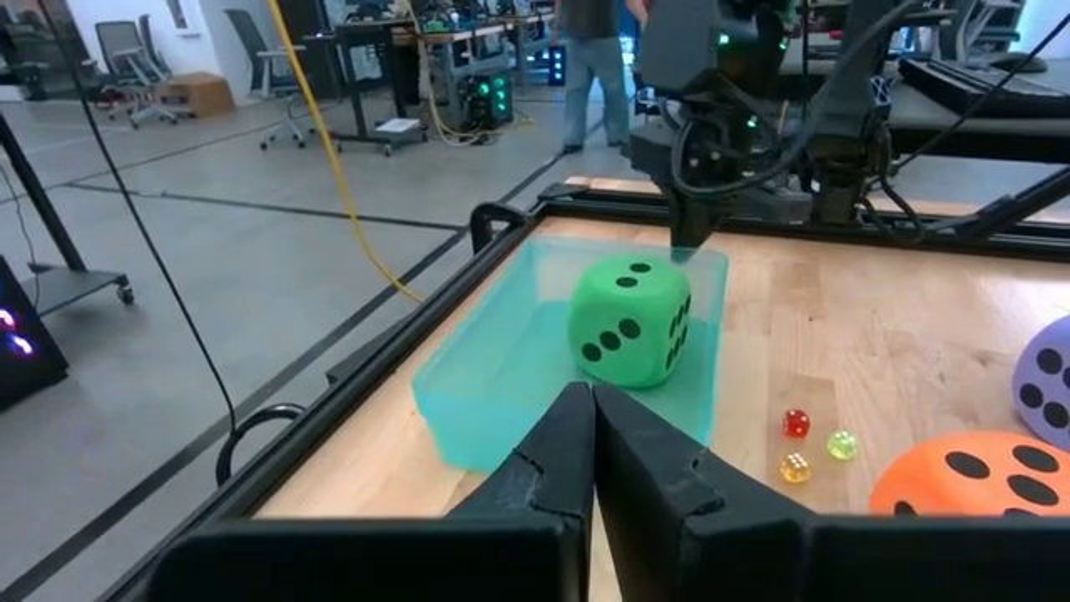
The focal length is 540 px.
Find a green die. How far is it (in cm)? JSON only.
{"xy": [632, 290], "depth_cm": 39.4}
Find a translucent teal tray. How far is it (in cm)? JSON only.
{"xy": [489, 383], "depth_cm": 43.3}
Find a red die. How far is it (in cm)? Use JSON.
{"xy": [796, 420], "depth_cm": 37.1}
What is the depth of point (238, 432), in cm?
125.3
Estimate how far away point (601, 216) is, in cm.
72.9
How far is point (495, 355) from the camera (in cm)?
44.4
